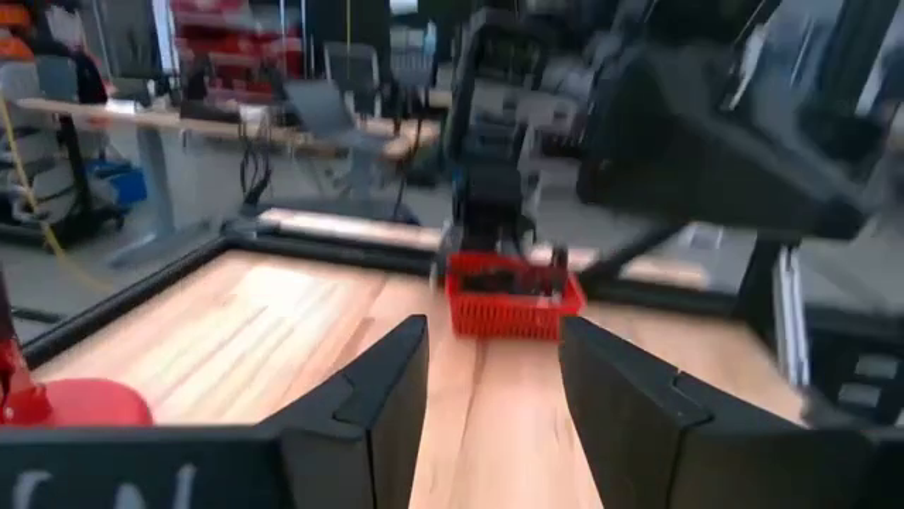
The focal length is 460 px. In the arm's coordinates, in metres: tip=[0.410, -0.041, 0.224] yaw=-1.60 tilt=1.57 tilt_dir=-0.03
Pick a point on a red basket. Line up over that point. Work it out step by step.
Red basket: pixel (512, 306)
Going straight down, the gripper lands: below the image
Error right in the image ≈ 0.067 m
Error up in the image ≈ 0.350 m
Image right, in the arm's axes = (cos(yaw), sin(yaw)) = (cos(-1.60), sin(-1.60)) = (-0.029, -1.000)
Image up, in the arm's axes = (-sin(yaw), cos(yaw)) = (1.000, -0.029)
Move = error right × image right + error up × image up = 0.067 × (-0.029, -1.000) + 0.350 × (1.000, -0.029) = (0.348, -0.077) m
Target = tip + move = (0.410, -0.041) + (0.348, -0.077) = (0.758, -0.118) m
Distance to move = √(0.348² + (-0.077)²) = 0.356 m
Lined up before the move (within 0.02 m)? 0.356 ≥ 0.02, so no
